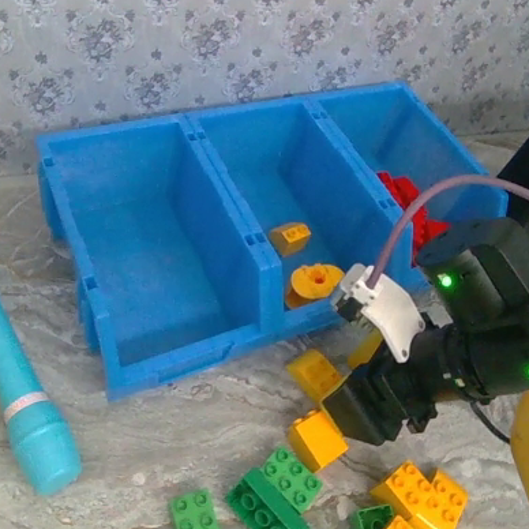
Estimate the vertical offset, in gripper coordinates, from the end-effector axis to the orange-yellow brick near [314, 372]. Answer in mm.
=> Down by 272 mm.
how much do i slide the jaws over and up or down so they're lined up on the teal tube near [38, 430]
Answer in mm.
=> Left by 153 mm, then down by 245 mm.
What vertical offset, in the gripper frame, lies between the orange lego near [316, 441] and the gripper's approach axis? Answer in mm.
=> Down by 291 mm.
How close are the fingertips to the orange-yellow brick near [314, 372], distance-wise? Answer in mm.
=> 430 mm.
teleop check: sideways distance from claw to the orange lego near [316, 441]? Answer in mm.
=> Right by 66 mm.
